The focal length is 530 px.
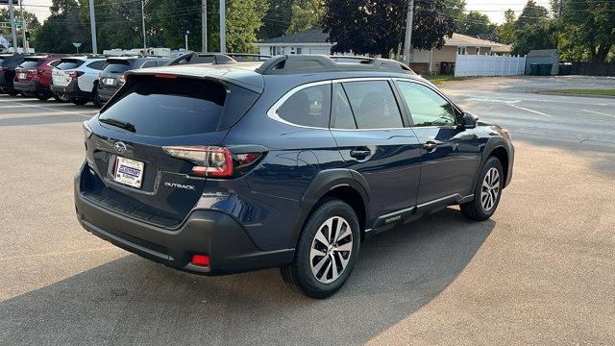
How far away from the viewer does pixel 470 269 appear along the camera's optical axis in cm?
462

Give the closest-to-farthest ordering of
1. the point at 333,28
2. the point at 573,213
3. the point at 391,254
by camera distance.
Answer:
the point at 391,254, the point at 573,213, the point at 333,28

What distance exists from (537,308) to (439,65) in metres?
49.5

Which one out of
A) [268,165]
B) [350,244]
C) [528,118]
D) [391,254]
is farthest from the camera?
[528,118]

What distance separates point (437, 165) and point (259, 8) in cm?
7010

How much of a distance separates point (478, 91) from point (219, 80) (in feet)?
91.7

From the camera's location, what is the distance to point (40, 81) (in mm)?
18500

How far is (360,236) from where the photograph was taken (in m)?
4.32

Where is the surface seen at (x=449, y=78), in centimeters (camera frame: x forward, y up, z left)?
(4188, 747, -1118)

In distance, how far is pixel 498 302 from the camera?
4.02 m

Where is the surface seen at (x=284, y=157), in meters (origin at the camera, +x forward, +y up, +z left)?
(3.51, 0.10, 0.15)

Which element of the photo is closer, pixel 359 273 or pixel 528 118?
pixel 359 273

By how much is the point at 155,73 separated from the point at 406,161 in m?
2.17

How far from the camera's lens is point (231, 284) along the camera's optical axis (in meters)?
4.23

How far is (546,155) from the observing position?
33.8 feet

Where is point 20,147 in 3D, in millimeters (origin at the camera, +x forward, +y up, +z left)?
(9836, 472, 5316)

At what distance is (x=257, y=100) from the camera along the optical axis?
3.57 metres

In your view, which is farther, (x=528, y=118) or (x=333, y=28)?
(x=333, y=28)

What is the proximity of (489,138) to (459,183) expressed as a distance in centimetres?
72

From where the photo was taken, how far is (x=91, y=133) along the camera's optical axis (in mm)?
4078

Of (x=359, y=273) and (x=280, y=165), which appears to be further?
(x=359, y=273)

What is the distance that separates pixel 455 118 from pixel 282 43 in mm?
51066

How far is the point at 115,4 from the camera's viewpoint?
250 feet
